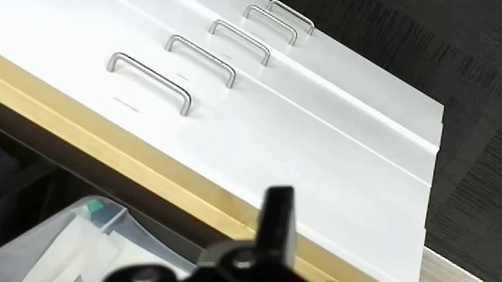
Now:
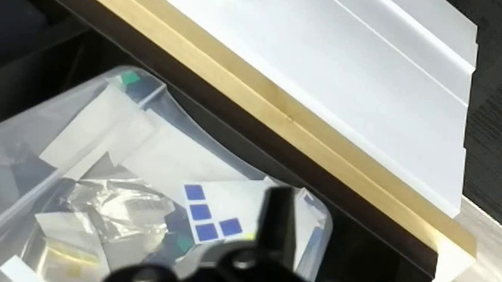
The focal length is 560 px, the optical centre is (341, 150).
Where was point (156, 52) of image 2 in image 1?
[118, 179]
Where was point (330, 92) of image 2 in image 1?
hidden
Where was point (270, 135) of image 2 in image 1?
[227, 241]
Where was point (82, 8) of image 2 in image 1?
[51, 149]
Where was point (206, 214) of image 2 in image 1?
out of view
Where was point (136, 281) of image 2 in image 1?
on the gripper
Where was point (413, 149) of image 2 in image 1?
[369, 237]
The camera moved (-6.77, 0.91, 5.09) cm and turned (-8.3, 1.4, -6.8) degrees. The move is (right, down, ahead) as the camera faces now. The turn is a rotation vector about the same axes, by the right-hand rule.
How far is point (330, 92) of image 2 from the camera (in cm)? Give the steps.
In image 1: hidden, so can't triangulate
Depth by eye ≈ 58.4 cm
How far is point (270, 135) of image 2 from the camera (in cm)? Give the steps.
In image 1: (227, 241)
Lens distortion: small
Without the rotation = (227, 241) rotated by (8.3, -1.4, 6.8) degrees = (209, 145)
Parallax in x = 209 - 270 = -61 px
Pixels from centre = 209 - 341 = -132 px
Depth = (focal length · move right - pixels from centre · move ahead) / parallax = (560 · (-6.77) - (-132) · 5.09) / (-61) = (-3791.2 - (-671.88)) / (-61) = -3119.32 / (-61) = 51.1 cm
